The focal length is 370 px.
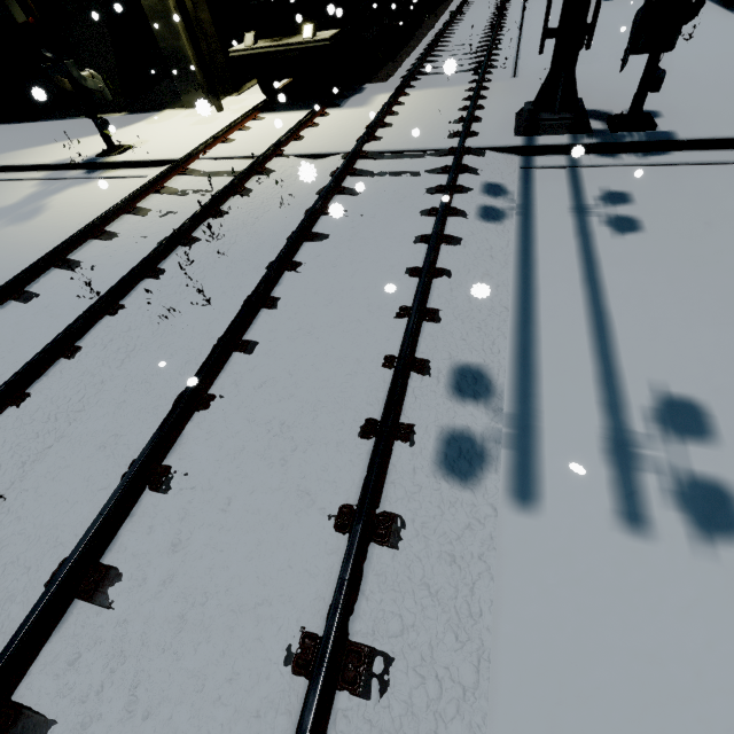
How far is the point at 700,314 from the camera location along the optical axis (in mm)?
3996

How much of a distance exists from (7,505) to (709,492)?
6.15 m

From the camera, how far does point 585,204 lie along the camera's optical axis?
5.73 metres

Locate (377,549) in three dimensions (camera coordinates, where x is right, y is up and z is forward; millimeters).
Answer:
(80, -1348, 2705)

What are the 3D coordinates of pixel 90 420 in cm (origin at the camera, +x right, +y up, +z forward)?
(-304, -59, 403)

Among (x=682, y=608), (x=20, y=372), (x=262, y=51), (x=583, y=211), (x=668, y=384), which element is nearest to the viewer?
(x=682, y=608)

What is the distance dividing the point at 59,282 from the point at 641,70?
13.2 meters

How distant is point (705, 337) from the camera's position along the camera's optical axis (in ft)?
12.4

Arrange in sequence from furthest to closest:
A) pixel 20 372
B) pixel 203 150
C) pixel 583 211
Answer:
pixel 203 150 → pixel 583 211 → pixel 20 372

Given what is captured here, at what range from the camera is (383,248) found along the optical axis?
5.34 metres

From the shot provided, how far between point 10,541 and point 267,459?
2.29 metres

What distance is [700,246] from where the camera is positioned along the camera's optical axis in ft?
15.6

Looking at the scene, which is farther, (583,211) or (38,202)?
(38,202)

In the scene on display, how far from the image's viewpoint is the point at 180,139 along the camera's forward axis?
33.0ft

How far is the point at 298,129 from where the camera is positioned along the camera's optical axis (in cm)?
899

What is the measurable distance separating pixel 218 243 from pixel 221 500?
4603 mm

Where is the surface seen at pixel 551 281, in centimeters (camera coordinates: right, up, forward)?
(233, 108, 465)

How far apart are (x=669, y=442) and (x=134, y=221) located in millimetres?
8831

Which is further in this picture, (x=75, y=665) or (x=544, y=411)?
(x=544, y=411)

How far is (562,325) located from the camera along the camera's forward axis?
416cm

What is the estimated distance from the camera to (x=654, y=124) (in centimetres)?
644

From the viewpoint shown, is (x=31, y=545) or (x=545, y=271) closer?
(x=31, y=545)

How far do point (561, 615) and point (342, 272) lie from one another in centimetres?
429
